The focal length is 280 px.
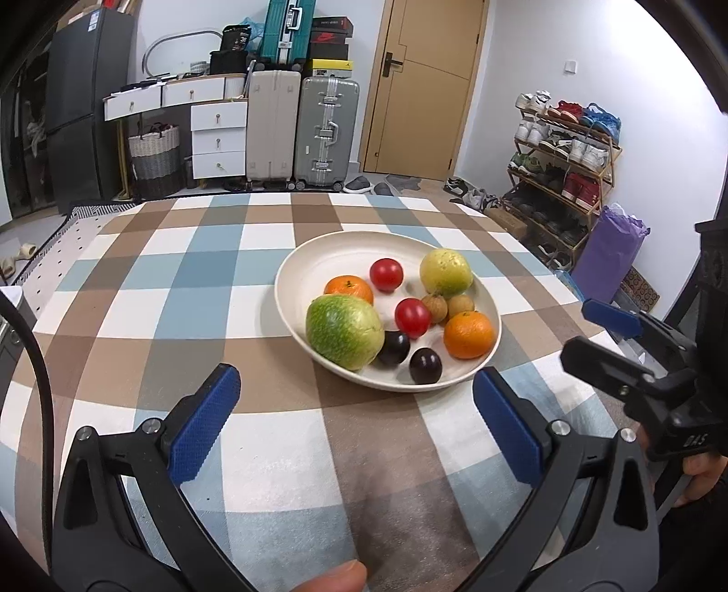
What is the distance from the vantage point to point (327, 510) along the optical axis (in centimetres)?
11.8

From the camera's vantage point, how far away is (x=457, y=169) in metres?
2.73

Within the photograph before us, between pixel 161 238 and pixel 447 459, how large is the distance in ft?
1.29

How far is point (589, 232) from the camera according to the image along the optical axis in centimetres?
112.0

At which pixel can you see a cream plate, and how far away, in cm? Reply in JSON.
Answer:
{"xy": [328, 260], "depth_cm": 29.0}

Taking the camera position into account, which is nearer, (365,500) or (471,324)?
(365,500)

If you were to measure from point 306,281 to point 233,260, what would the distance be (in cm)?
9.4

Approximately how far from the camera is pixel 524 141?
1445 mm

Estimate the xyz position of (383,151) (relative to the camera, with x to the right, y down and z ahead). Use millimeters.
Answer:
(257, -1265, 2413)

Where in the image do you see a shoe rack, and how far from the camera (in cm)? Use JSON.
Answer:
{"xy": [564, 150], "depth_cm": 112.8}

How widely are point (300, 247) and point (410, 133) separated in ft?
8.50

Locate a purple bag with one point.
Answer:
[610,255]

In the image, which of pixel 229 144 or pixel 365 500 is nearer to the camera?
pixel 365 500

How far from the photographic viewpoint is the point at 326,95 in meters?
1.44

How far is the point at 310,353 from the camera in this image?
174 millimetres

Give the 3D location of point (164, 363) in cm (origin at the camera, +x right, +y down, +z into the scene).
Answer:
(-14.7, 5.9, 17.2)

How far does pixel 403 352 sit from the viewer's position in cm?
19.4

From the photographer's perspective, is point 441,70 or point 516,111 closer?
point 516,111

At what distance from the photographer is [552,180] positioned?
134.1 centimetres

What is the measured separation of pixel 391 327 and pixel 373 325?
6.6cm

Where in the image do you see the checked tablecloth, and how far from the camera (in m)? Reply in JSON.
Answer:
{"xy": [182, 273], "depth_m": 0.256}
